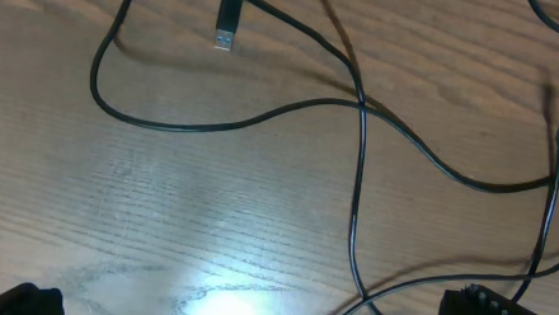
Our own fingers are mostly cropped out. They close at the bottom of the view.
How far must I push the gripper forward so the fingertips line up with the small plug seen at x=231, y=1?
Approx. 0.247m.
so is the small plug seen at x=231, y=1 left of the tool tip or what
yes
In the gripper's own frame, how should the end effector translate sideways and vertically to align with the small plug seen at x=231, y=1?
0.015m to the left, 0.046m up.
